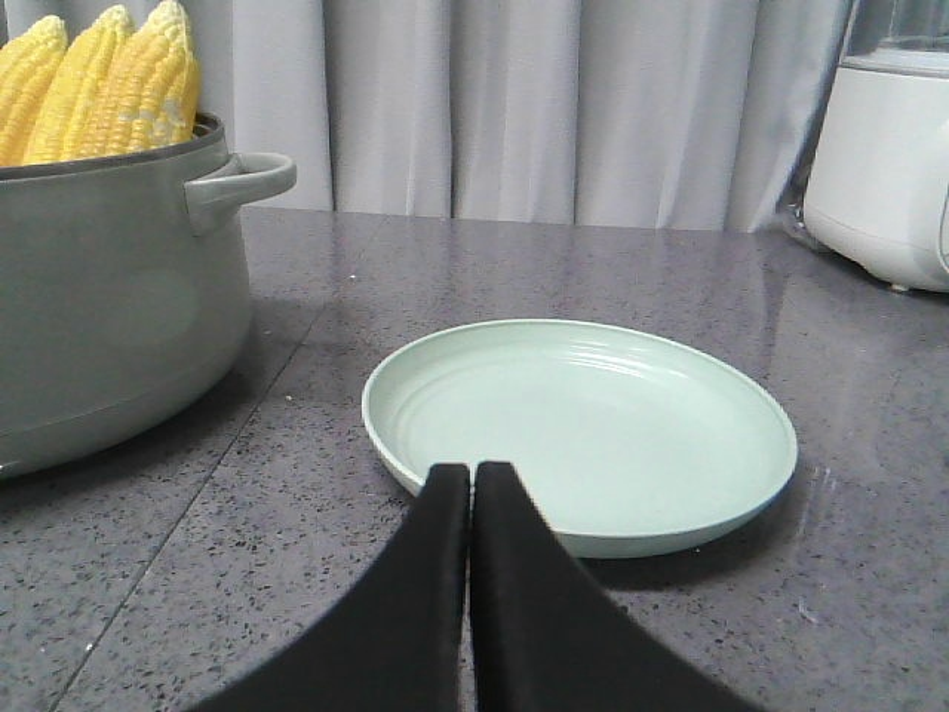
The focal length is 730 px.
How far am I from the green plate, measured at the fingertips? About 25.1 centimetres.
